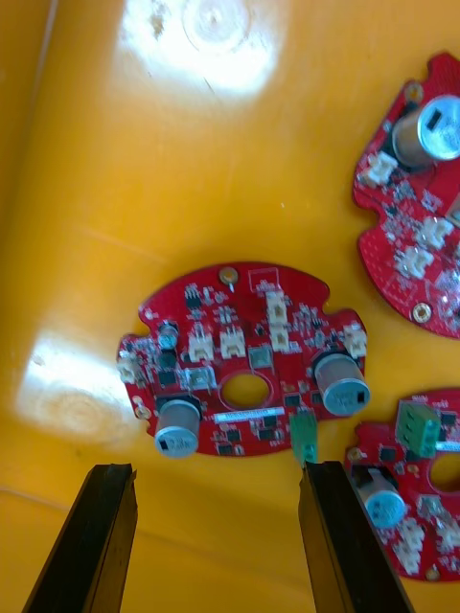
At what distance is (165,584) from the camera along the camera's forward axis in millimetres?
175

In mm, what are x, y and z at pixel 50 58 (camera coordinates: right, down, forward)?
(-54, -76, 119)

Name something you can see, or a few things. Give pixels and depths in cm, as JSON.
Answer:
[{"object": "board", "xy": [243, 358], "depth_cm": 13.8}]

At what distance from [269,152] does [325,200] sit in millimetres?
25

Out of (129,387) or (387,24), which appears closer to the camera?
(387,24)

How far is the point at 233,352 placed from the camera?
0.130 metres

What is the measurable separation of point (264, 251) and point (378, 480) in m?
0.102

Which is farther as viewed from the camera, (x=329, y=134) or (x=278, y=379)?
(x=278, y=379)

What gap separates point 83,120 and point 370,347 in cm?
13.2

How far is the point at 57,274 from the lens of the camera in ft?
0.464

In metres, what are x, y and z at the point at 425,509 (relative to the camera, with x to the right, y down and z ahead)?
(0.087, 0.091, 0.159)

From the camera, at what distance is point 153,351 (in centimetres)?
13.6

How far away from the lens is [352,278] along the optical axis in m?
0.138

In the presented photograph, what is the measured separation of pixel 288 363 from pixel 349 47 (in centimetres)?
10.6

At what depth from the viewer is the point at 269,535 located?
7.08 inches

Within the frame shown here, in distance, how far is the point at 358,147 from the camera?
0.124 m

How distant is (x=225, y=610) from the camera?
0.572 ft
